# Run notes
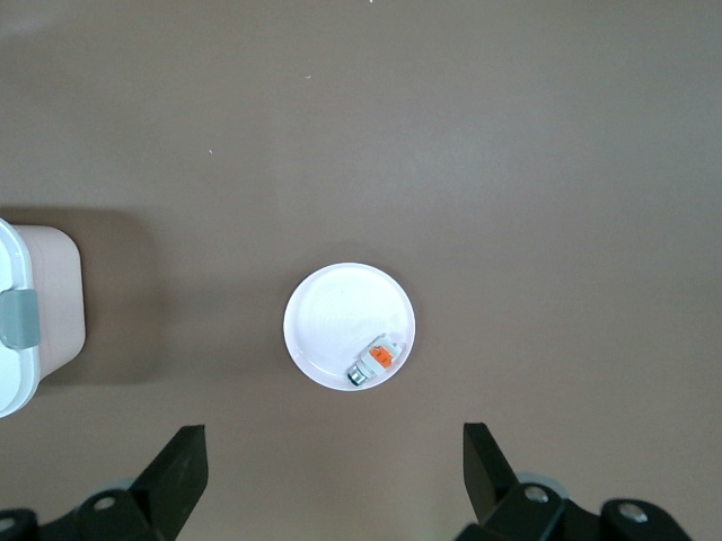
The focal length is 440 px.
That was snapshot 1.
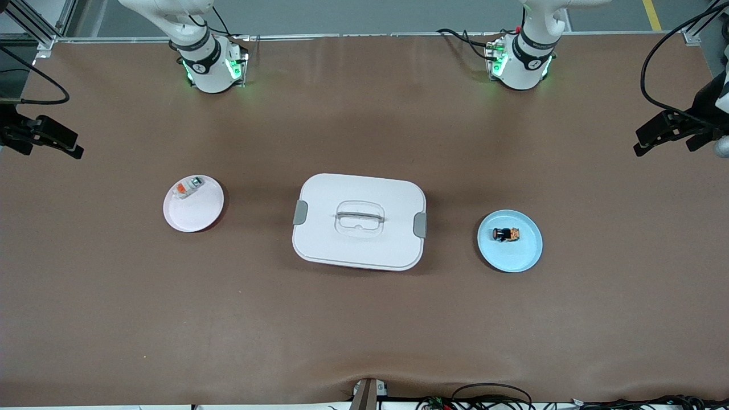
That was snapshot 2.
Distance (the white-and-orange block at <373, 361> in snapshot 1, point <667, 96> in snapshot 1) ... 54.1 cm
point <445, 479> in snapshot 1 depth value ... 66.4 cm
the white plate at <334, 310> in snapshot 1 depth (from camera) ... 62.3 cm
